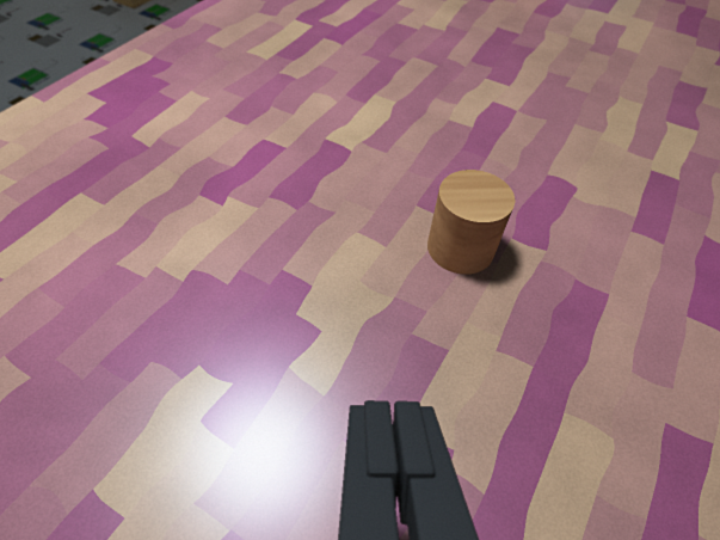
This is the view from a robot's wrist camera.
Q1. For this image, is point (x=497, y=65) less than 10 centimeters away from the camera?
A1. no

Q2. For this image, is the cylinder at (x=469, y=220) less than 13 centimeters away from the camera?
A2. no

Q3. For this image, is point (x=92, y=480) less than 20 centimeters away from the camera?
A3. yes

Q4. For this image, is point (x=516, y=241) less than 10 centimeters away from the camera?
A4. no

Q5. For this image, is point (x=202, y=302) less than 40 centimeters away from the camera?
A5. yes

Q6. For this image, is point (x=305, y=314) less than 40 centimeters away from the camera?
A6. yes

